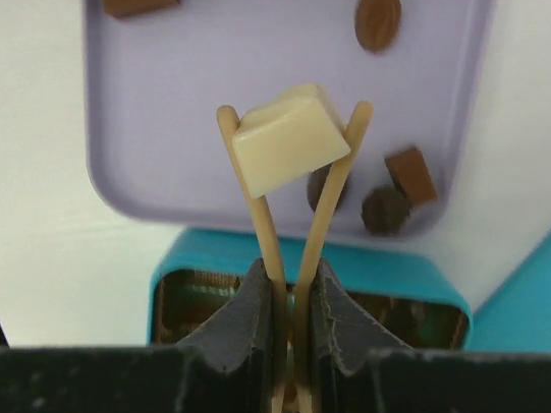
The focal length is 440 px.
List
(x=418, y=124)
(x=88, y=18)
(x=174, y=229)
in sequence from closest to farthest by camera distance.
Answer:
(x=88, y=18) < (x=418, y=124) < (x=174, y=229)

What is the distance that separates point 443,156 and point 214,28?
15.5 centimetres

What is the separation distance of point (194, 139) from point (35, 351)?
0.241m

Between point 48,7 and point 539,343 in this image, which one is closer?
point 48,7

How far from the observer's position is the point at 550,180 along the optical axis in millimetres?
274

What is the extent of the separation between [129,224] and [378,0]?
0.650 ft

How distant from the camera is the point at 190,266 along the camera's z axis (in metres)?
0.232

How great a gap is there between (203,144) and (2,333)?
0.641ft

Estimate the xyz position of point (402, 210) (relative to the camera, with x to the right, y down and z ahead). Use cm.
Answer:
(7.6, 0.2, 25.9)

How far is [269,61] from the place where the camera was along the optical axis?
0.255 metres

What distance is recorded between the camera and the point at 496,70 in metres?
0.256

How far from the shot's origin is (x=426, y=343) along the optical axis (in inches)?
10.43

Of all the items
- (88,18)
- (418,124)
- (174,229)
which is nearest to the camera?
(88,18)

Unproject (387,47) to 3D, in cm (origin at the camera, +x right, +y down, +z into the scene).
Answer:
(6.2, -8.8, 24.1)

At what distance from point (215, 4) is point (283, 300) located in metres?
0.193

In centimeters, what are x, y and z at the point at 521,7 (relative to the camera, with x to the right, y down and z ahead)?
(14.1, -11.4, 24.6)

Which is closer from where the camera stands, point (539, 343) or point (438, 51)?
point (438, 51)

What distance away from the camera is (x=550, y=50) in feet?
0.827

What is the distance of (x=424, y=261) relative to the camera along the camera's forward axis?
0.280m

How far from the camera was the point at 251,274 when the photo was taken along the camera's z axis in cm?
12.6

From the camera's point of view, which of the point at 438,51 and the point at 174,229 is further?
the point at 174,229

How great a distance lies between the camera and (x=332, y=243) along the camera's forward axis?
286 mm
